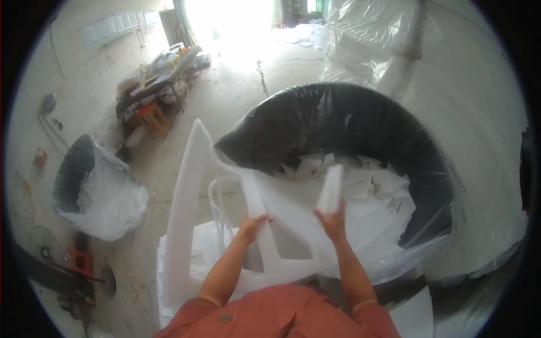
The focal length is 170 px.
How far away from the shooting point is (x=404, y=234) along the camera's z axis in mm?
699

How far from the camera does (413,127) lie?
2.153 ft

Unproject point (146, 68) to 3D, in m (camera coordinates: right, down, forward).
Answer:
(-2.467, -2.068, 2.402)

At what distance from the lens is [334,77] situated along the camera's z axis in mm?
1702

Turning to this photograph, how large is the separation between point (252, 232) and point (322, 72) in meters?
2.072

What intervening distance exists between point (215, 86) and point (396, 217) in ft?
11.388

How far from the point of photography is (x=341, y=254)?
405 mm

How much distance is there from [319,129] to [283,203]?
1.843 ft

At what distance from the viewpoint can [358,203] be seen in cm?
77.9

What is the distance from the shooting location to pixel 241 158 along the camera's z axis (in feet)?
2.808

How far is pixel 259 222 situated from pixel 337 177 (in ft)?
0.953

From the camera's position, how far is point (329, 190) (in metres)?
0.491

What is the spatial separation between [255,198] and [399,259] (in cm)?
65.5

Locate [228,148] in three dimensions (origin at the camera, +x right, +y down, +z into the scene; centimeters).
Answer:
(-18.0, -9.6, 77.0)

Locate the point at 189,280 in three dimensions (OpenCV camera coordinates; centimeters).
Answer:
(-19.8, 27.6, 33.6)

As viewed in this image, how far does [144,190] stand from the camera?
5.597 feet

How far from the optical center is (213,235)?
1.014 m

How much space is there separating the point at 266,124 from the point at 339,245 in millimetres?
645
